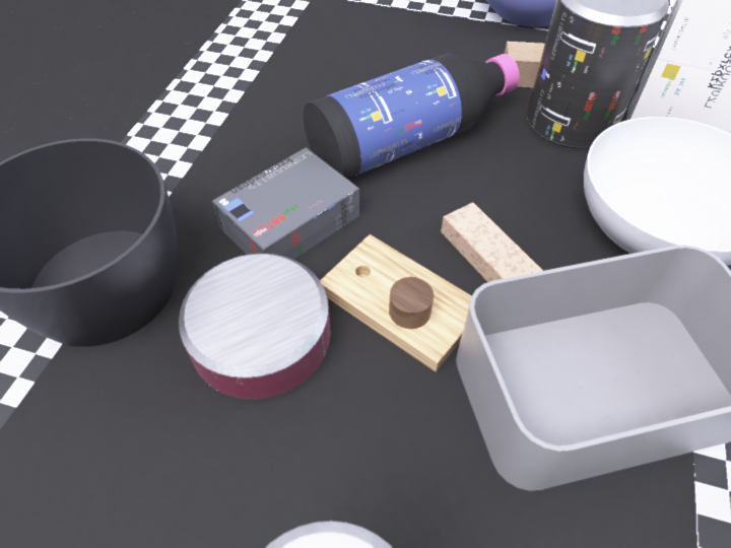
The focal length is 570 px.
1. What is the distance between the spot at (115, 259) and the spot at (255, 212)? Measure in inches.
4.1
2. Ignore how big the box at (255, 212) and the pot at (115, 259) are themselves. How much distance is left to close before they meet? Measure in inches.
1.2
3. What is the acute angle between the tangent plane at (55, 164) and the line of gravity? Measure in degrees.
4
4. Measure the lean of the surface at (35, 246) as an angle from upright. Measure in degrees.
14
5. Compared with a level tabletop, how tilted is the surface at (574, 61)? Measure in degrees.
90
